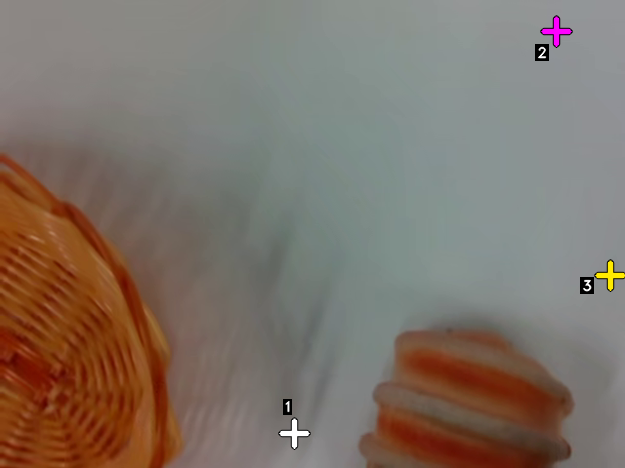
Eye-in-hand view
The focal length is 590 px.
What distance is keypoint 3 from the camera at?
about 19.8 centimetres
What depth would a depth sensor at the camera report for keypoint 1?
about 21.1 centimetres
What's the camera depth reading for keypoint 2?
about 21.4 centimetres
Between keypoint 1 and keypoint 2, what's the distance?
about 17.1 centimetres
